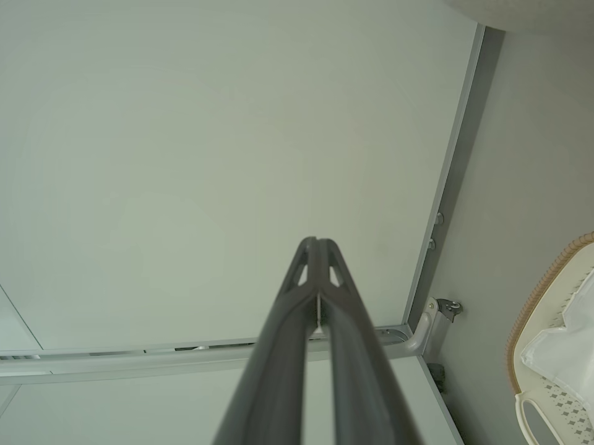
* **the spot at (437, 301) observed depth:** 0.805 meters
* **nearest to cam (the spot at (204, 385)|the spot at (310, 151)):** the spot at (310, 151)
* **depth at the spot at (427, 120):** 0.668 meters
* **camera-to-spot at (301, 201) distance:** 0.749 meters
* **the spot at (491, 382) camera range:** 0.681 meters
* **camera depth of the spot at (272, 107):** 0.638 meters
